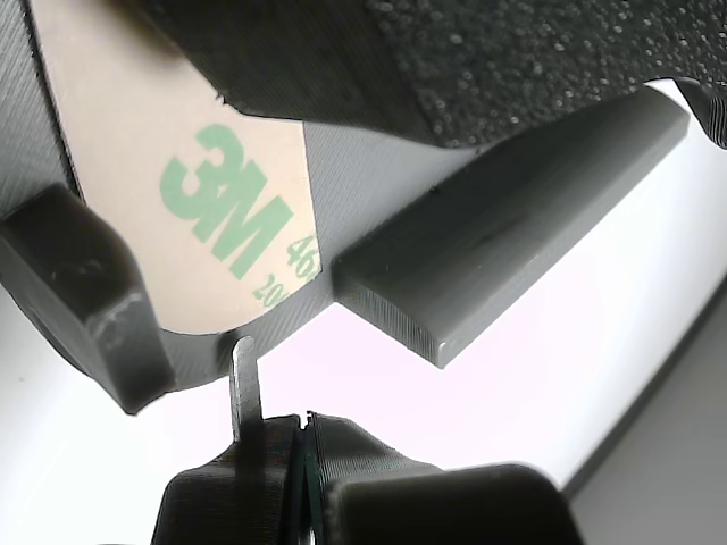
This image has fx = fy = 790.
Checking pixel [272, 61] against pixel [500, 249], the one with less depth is pixel [272, 61].
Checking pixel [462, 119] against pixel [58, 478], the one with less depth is pixel [462, 119].
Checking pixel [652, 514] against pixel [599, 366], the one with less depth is pixel [599, 366].
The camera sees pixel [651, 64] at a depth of 6.3 cm.
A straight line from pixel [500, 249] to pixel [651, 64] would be 6.3 cm long.
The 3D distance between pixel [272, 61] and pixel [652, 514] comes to 67.6 cm.
